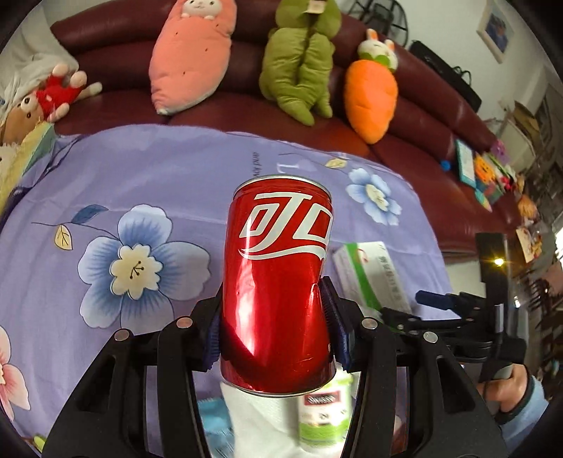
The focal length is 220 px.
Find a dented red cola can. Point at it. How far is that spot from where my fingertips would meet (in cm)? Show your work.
Where the fingertips would meet: at (274, 285), depth ≈ 13.1 cm
Dented red cola can: at (274, 333), depth ≈ 7.7 cm
Ahead = object depth − fingertip depth = 7.7 − 13.1 = -5.4 cm
Right of the fingertips ≈ 0.0 cm
Down from the fingertips ≈ 0.5 cm
Straight-line distance = √(ahead² + right² + down²) = √((-5.4)² + 0.0² + 0.5²) = 5.4 cm
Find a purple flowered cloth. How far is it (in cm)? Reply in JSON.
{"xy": [114, 239], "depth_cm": 20.9}
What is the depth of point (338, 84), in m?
0.674
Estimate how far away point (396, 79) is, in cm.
68.9
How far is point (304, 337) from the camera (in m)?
0.077
